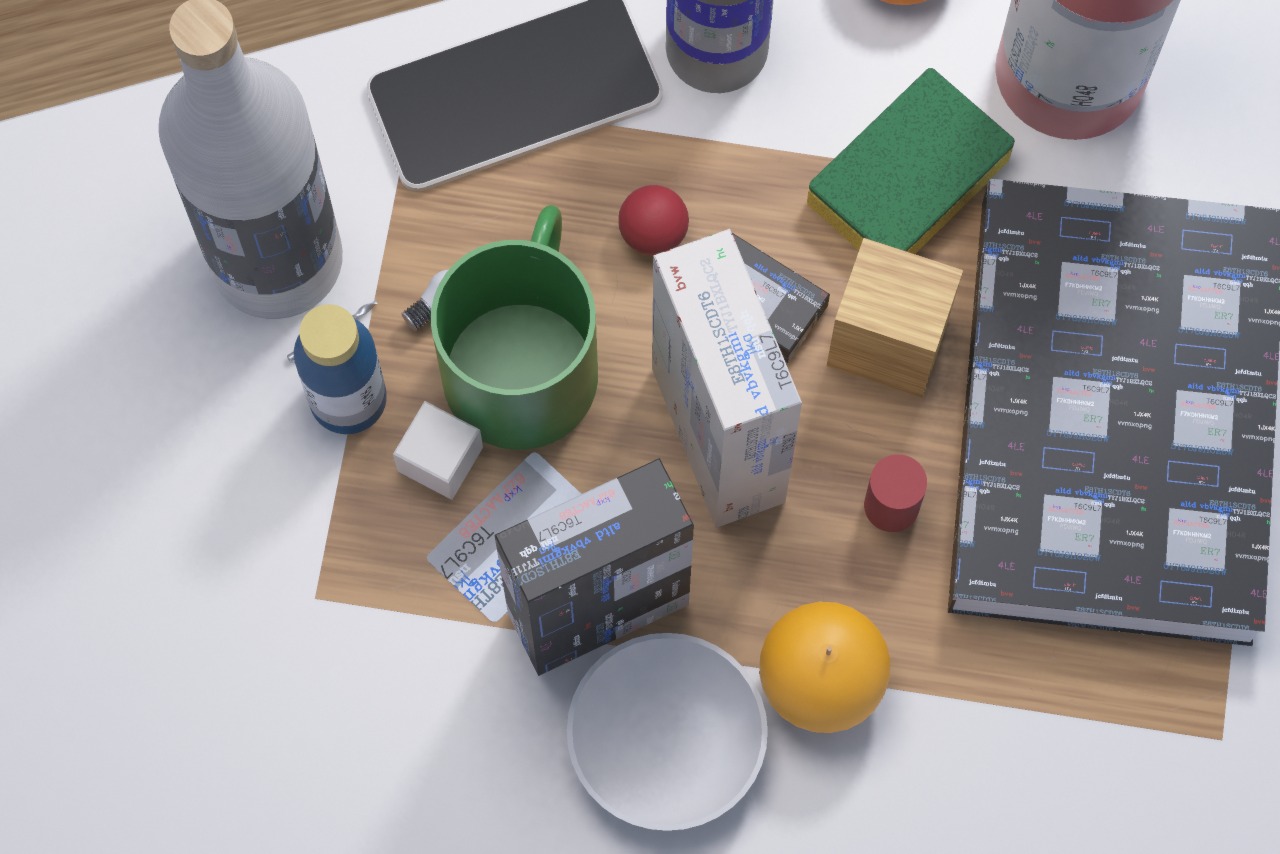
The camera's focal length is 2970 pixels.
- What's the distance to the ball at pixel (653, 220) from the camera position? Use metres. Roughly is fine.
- 1.6 m
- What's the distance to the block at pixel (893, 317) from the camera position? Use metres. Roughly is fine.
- 1.6 m
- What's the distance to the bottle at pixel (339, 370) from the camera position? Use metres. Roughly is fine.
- 1.6 m
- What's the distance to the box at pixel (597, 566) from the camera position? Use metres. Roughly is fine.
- 1.5 m
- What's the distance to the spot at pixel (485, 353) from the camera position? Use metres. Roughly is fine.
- 1.7 m
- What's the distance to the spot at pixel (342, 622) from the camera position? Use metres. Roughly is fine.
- 1.6 m
